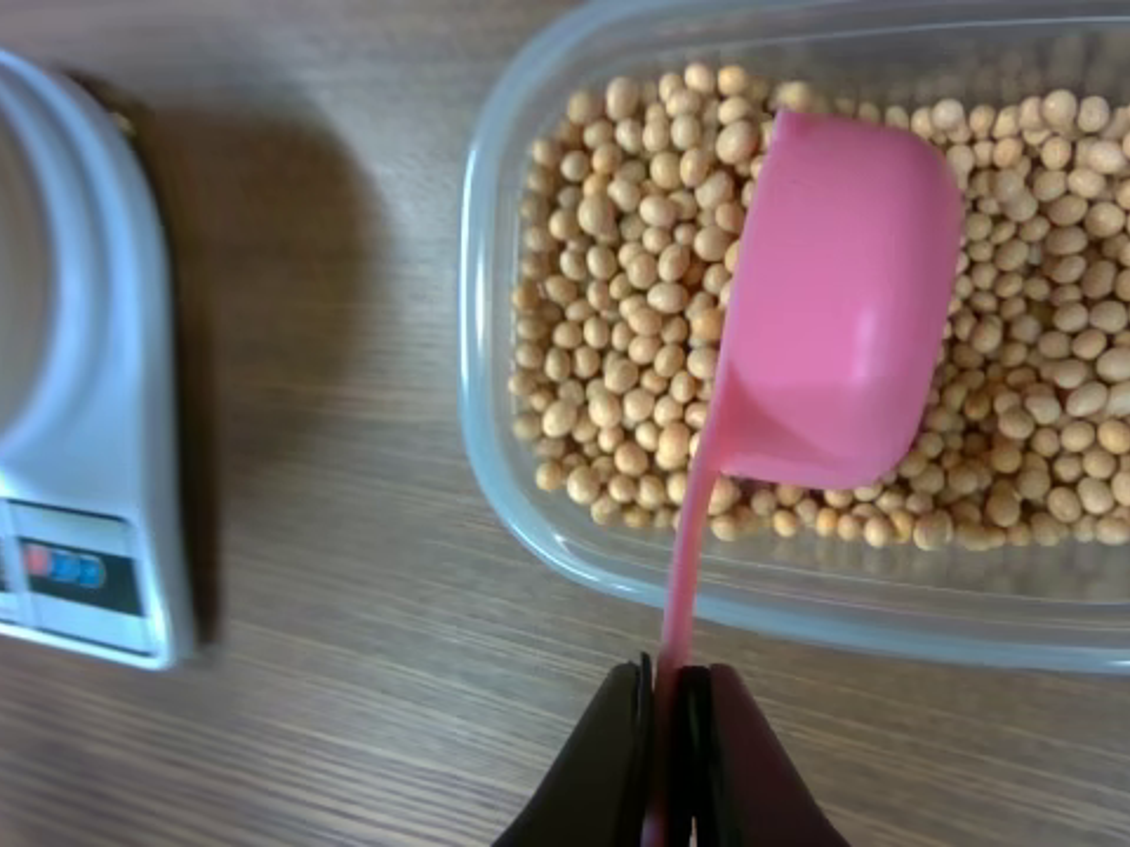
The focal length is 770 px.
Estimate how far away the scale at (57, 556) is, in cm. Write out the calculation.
Real span ≈ 21.0 cm
Edge pixels: (62, 76), (62, 648)
Span in pixels = 648 - 76 = 572 px
Depth = focal length × real span / span in pixels = 770 × 21.0 / 572 = 28.3 cm
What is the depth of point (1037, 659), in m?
0.132
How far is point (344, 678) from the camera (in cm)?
26.8
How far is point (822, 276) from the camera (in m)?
0.124
